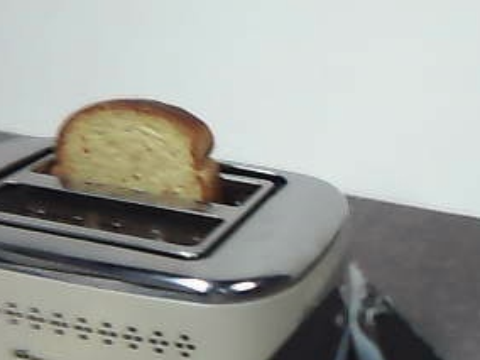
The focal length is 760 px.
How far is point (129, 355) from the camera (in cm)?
37.4
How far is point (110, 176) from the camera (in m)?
0.469
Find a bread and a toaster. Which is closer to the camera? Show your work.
Bread: at (141, 144), depth ≈ 46.0 cm
Toaster: at (88, 320), depth ≈ 37.2 cm
Comparison: 37.2 < 46.0
Closer to the camera: toaster
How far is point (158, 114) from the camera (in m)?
0.456
